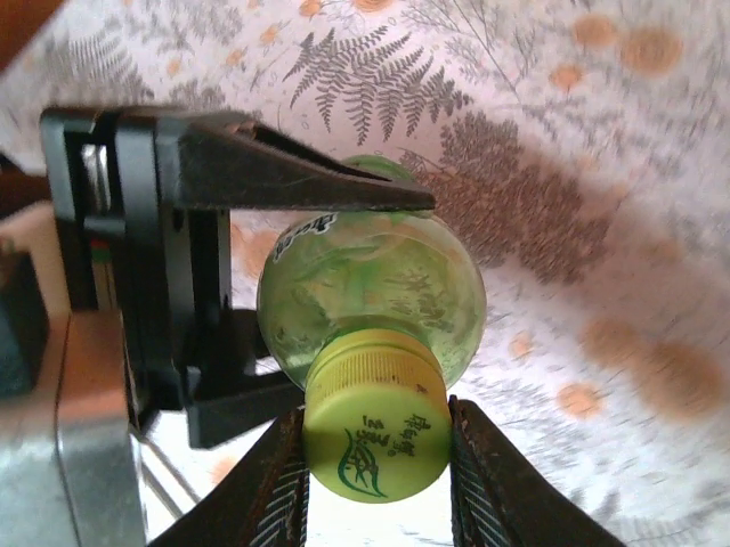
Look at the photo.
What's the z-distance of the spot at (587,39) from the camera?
I'd estimate 31.3 cm.

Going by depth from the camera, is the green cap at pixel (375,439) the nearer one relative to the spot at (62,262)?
yes

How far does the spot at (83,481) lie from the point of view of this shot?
Depth: 6.5 cm.

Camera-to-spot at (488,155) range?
It's roughly 31.2 cm from the lens.

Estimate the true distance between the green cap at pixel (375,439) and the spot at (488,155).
It comes to 26.9 cm.

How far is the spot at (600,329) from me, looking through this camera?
27.0 cm.

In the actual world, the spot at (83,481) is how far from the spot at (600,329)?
It comes to 27.6 cm.

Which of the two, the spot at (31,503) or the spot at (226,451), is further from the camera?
My answer is the spot at (226,451).

